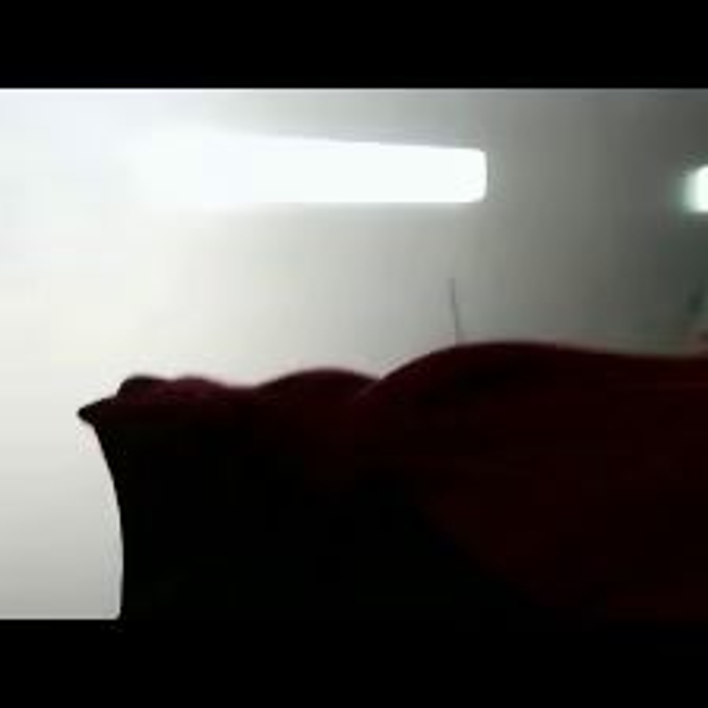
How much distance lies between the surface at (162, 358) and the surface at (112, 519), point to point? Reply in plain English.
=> The distance separating the surface at (162, 358) and the surface at (112, 519) is roughly 5.7 cm.
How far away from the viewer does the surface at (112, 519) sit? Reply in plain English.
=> In this image, the depth of the surface at (112, 519) is roughly 25.3 cm.
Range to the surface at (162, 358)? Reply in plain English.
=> The surface at (162, 358) has a depth from the camera of 25.0 cm.
